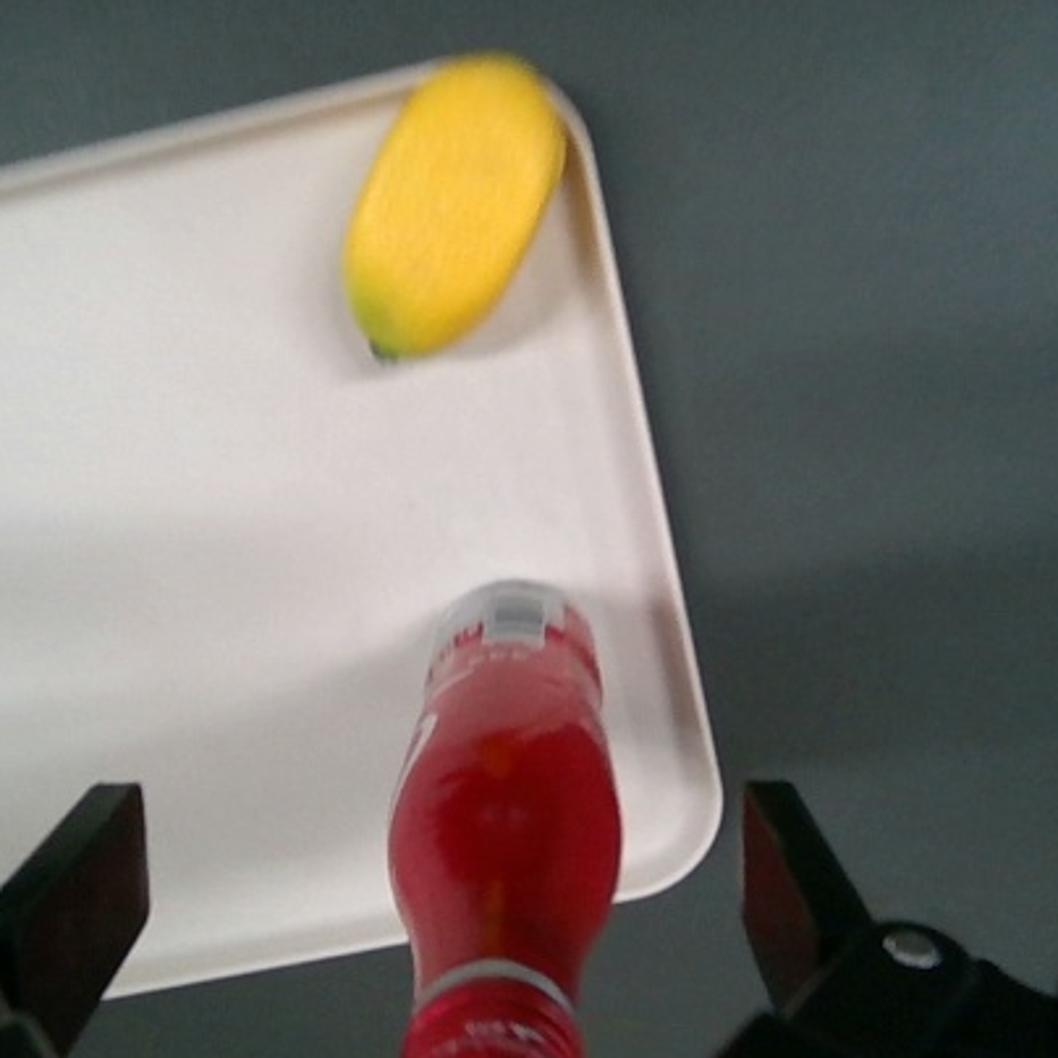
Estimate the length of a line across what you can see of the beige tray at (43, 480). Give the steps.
Actual span ≈ 27.9 cm
Edges: (45, 162), (204, 980)
Span in the image = √((204 - 45)² + (980 - 162)²) = 833 px
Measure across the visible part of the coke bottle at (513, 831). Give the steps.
Actual span ≈ 4.8 cm
Edges: (388, 831), (621, 831)
Span in the image = 621 - 388 = 233 px
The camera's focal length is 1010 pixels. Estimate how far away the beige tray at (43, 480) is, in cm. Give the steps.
Distance = focal length × actual span / span in the image = 1010 × 27.9 / 833 = 33.8 cm
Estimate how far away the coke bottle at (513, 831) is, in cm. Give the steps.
Distance = focal length × actual span / span in the image = 1010 × 4.8 / 233 = 20.8 cm
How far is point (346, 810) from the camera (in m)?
0.342
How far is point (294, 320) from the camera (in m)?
0.314
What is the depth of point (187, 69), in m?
0.301
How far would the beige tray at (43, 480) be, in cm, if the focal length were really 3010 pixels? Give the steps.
Distance = focal length × actual span / span in the image = 3010 × 27.9 / 833 = 100.8 cm
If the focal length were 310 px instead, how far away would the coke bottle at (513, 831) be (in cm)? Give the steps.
Distance = focal length × actual span / span in the image = 310 × 4.8 / 233 = 6.4 cm
